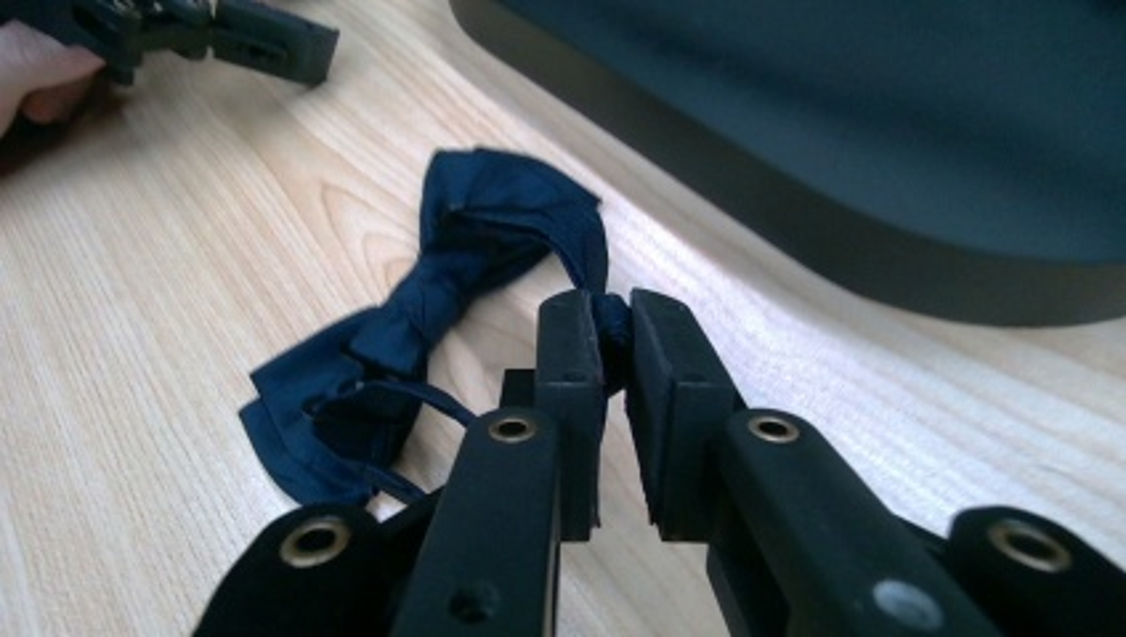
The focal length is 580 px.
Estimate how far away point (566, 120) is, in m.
0.20
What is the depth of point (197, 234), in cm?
19.9
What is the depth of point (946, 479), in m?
0.13
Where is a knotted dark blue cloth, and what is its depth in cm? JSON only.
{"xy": [346, 391], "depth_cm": 13.3}
